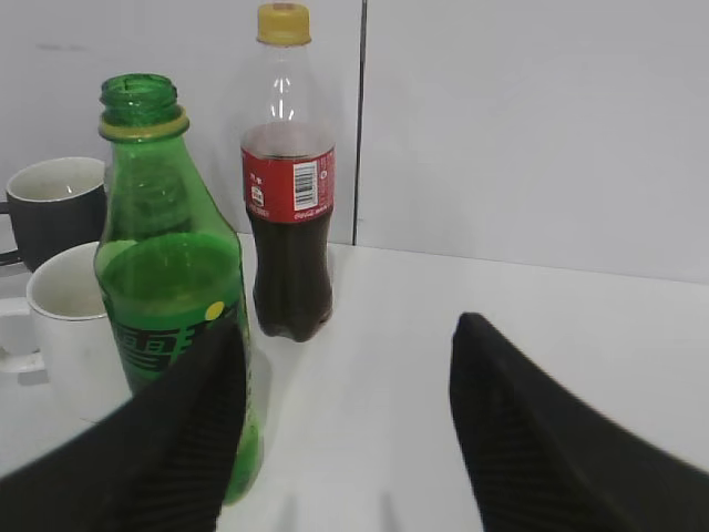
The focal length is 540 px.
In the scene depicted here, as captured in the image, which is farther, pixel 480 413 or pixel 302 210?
pixel 302 210

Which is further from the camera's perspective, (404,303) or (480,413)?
(404,303)

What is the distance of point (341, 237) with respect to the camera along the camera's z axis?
0.564m

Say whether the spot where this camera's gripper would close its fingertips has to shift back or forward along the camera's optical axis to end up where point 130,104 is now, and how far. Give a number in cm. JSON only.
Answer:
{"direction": "forward", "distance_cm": 7.8}

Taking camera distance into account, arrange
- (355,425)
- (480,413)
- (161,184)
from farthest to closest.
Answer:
(355,425) > (161,184) > (480,413)

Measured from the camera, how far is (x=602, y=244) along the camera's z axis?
1.654ft

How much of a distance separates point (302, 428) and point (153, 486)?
0.918 ft

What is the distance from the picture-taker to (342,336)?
0.426 meters

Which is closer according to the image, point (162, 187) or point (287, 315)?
point (162, 187)

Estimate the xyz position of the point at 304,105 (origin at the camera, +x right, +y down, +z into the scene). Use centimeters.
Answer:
(-3.6, -9.5, 36.9)

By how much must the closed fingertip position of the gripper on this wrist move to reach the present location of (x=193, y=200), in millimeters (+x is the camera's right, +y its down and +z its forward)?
(-67, -45, 108)

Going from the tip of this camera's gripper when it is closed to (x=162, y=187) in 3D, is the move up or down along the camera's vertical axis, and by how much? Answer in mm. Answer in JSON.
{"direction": "up", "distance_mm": 49}

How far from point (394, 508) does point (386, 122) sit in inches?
12.49

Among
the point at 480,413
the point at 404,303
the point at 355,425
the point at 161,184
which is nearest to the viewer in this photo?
the point at 480,413

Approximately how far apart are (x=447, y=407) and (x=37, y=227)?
0.359 meters

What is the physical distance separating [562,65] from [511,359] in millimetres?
395

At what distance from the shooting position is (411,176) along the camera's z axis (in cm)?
51.0

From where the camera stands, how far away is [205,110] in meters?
0.516

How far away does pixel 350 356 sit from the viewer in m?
0.401

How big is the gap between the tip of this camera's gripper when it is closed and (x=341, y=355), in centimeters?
28.7

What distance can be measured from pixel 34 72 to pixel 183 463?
0.573 meters

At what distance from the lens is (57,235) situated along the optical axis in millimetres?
457

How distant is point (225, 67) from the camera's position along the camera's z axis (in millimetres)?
489

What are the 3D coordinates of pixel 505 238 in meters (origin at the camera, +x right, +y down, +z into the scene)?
(0.143, -0.007, 0.523)

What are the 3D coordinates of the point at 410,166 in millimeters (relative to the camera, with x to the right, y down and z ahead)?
(50, -74, 505)

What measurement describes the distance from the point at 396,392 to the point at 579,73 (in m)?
0.286

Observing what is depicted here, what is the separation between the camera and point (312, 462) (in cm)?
31.4
